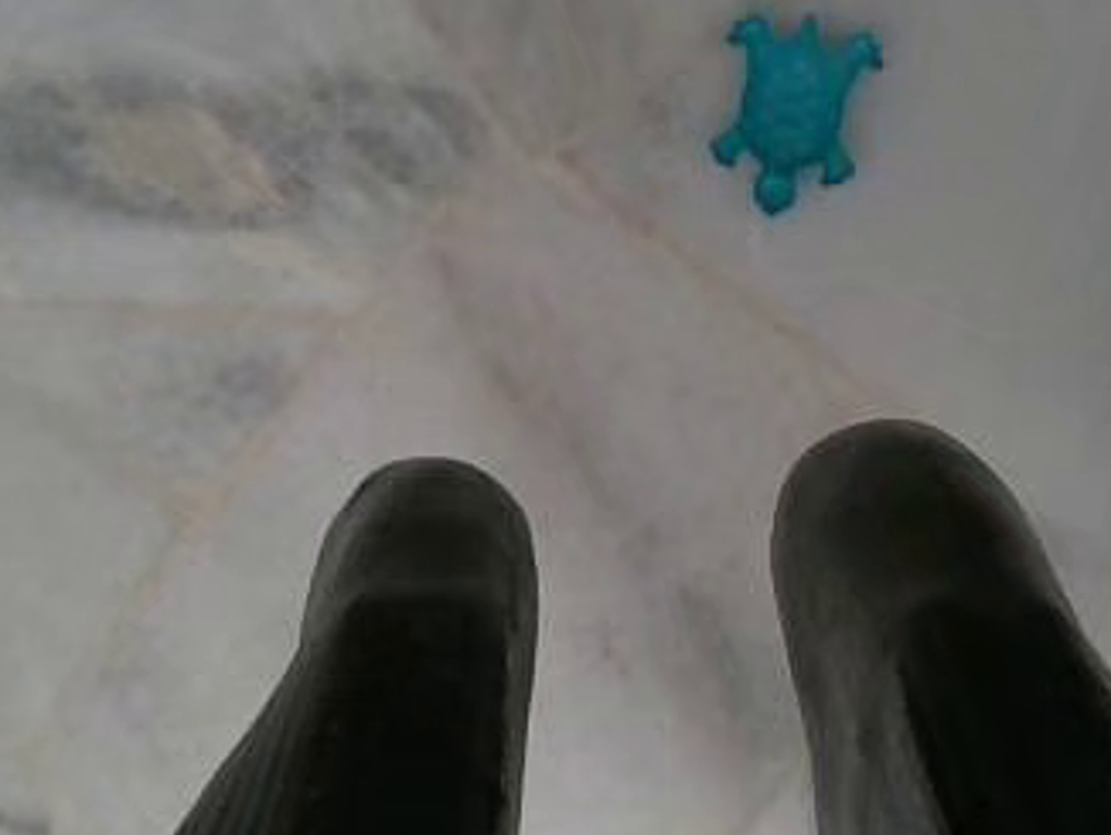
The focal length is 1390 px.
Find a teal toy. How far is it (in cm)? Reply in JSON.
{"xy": [802, 73], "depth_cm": 64.9}
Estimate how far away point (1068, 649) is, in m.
0.086
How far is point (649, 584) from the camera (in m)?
0.674
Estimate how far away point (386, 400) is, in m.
0.695
